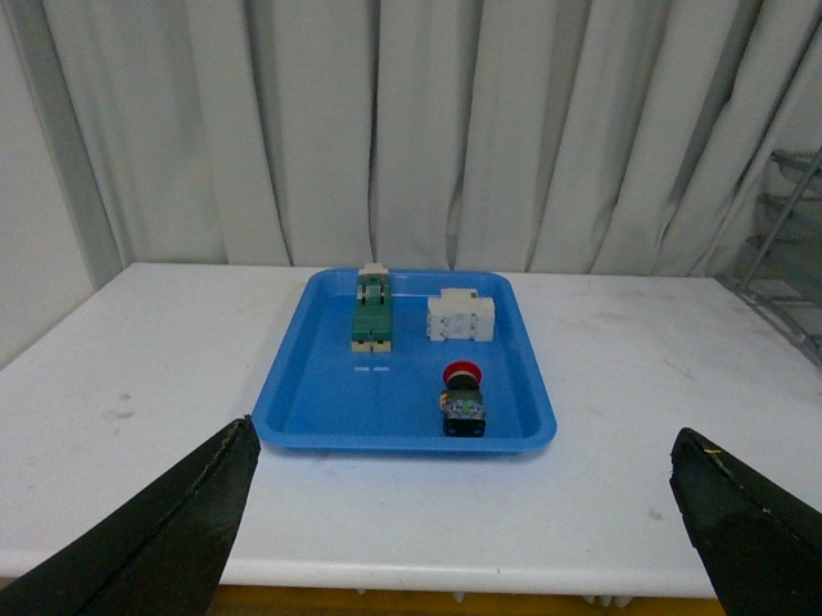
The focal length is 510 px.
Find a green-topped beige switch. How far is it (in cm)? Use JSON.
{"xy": [373, 308], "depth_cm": 60.1}
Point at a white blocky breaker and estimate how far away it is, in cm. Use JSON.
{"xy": [461, 316], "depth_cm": 58.7}
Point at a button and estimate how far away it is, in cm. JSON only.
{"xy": [463, 399], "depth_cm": 46.4}
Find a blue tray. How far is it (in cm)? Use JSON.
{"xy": [321, 411], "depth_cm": 49.6}
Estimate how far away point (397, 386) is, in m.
0.528
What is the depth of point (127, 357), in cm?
56.7
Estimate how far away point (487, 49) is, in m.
0.576
